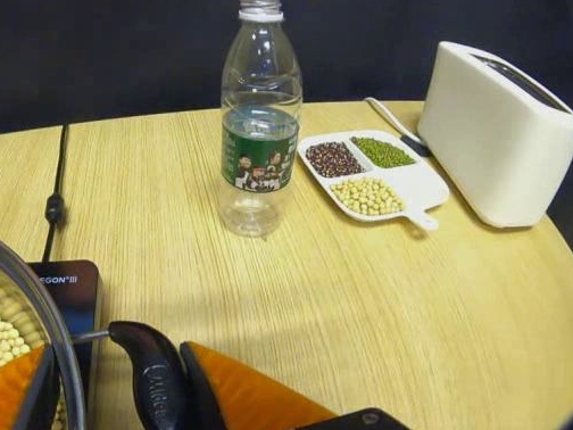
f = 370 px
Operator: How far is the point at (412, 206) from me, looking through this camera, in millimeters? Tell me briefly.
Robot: Somewhere near 369 mm.
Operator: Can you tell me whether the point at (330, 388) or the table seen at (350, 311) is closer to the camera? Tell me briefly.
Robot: Closer: the point at (330, 388)
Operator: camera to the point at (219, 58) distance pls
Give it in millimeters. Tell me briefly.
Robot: The depth is 518 mm.
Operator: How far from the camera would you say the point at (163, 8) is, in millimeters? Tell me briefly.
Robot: Its depth is about 428 mm.
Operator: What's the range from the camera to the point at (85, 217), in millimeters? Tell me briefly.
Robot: 309 mm from the camera.
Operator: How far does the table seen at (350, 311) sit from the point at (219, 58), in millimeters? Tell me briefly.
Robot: It comes to 450 mm.
